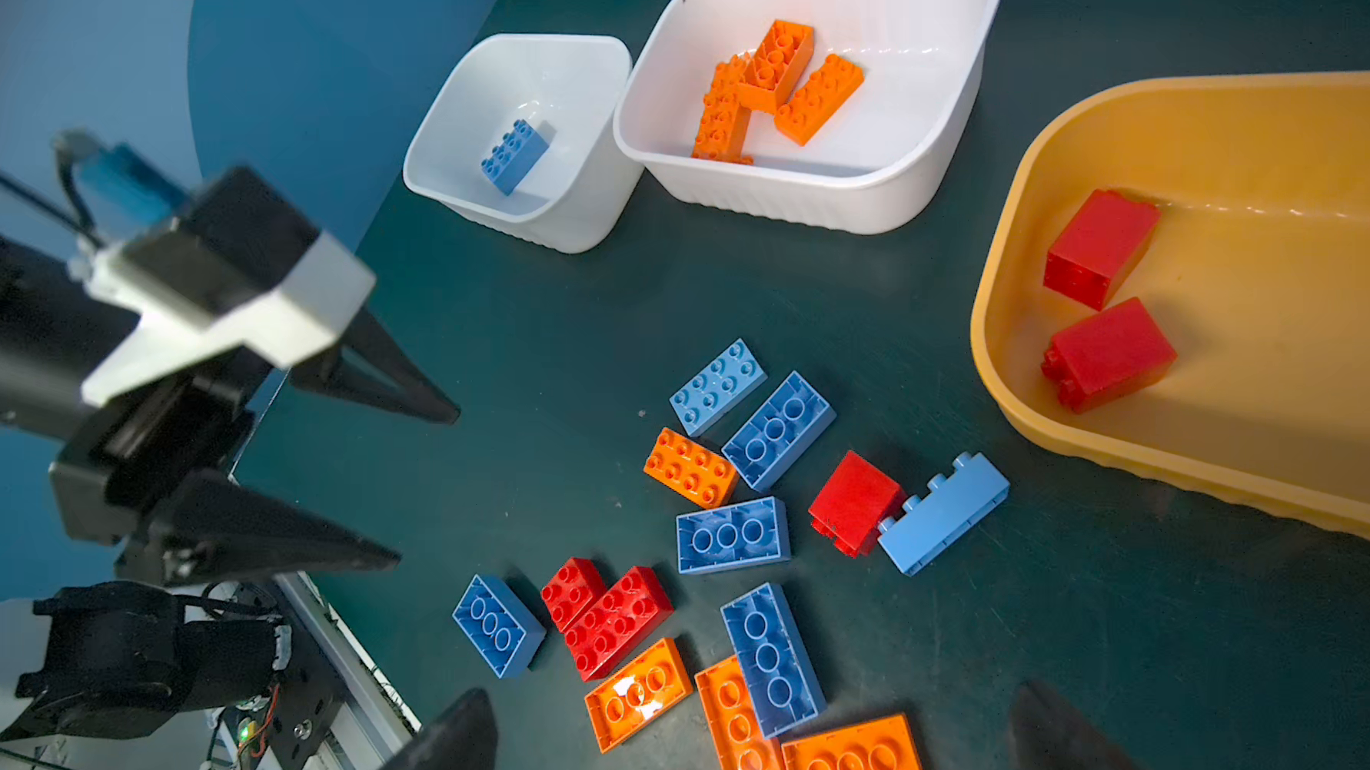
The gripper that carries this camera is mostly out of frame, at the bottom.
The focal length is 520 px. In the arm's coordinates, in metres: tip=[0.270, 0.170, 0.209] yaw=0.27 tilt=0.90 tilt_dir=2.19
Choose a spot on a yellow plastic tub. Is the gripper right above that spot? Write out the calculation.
Yellow plastic tub: at (1005, 257)
Where the gripper would land: (886, 679)
Offset right in the picture ≈ 0.079 m
Offset up in the picture ≈ 0.178 m
Picture right, in the arm's axes = (cos(yaw), sin(yaw)) = (cos(0.27), sin(0.27)) = (0.964, 0.267)
Picture up, in the arm's axes = (-sin(yaw), cos(yaw)) = (-0.267, 0.964)
Move = offset right × picture right + offset up × picture up = 0.079 × (0.964, 0.267) + 0.178 × (-0.267, 0.964) = (0.029, 0.193) m
New position = tip + move = (0.270, 0.170) + (0.029, 0.193) = (0.299, 0.363) m
Distance to move = √(0.029² + 0.193²) = 0.195 m
Lined up (within 0.02 m)? 0.195 ≥ 0.02, so no
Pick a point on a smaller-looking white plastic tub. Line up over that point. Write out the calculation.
Smaller-looking white plastic tub: at (574, 224)
Where the gripper would land: (886, 679)
Offset right in the picture ≈ -0.207 m
Offset up in the picture ≈ 0.305 m
Picture right, in the arm's axes = (cos(yaw), sin(yaw)) = (cos(0.27), sin(0.27)) = (0.964, 0.267)
Picture up, in the arm's axes = (-sin(yaw), cos(yaw)) = (-0.267, 0.964)
Move = offset right × picture right + offset up × picture up = -0.207 × (0.964, 0.267) + 0.305 × (-0.267, 0.964) = (-0.281, 0.239) m
New position = tip + move = (0.270, 0.170) + (-0.281, 0.239) = (-0.011, 0.409) m
Distance to move = √((-0.281)² + 0.239²) = 0.369 m
Already lined up (within 0.02 m)? 0.369 ≥ 0.02, so no
